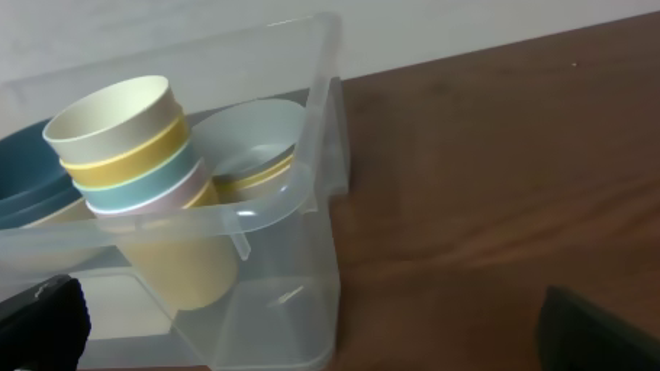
[request] How much space is there between your fingertips and the dark blue bowl at (10, 177) in metres? Leave out the unit.
[reply] 0.436
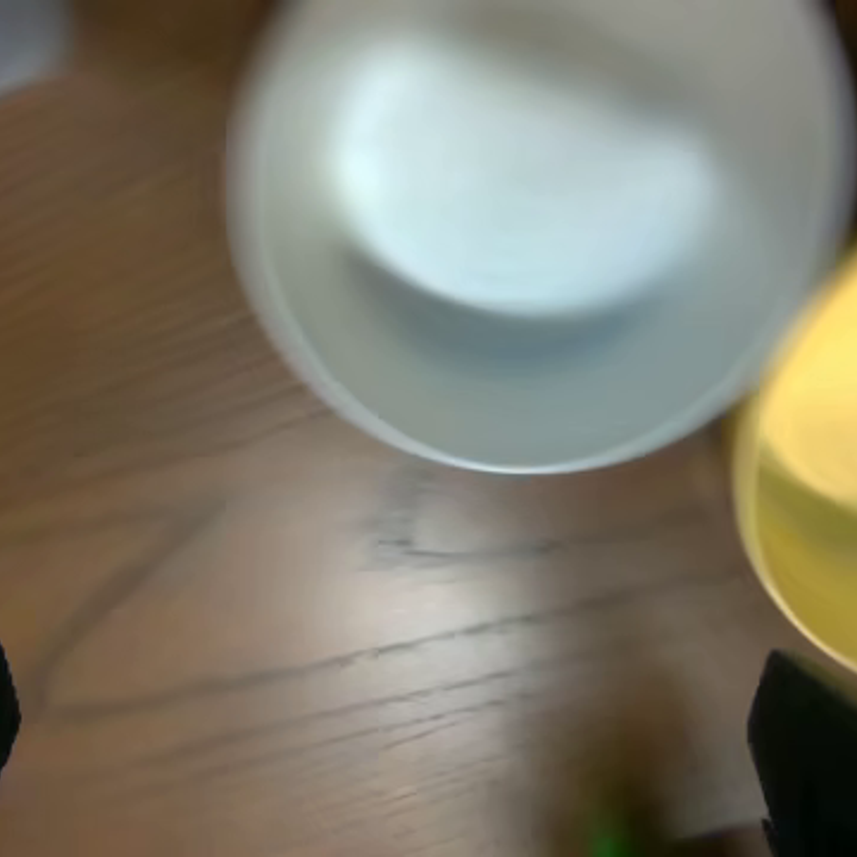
[request] How much space is there between your fingertips and the bowl at (546, 177) in metres? Leave out the unit.
[reply] 0.148
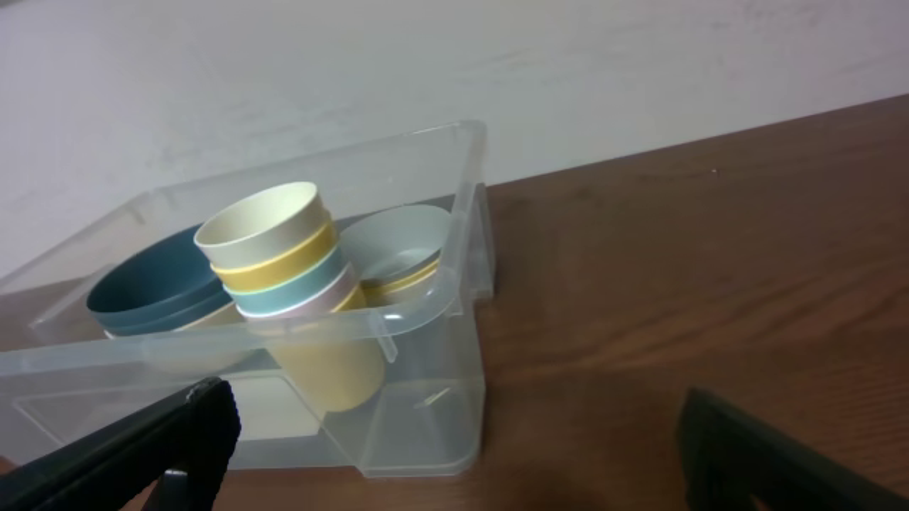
[request] How much space is there between your fingertips and the dark blue bowl at (162, 281) in metres? Leave out the unit.
[reply] 0.436
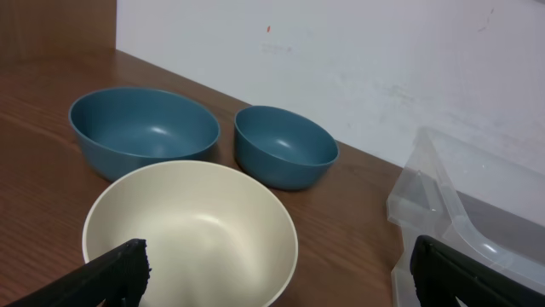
[request] How much space is there between your fingertips and the dark blue bowl at (286, 149) in metres? Leave out the unit.
[reply] 0.400
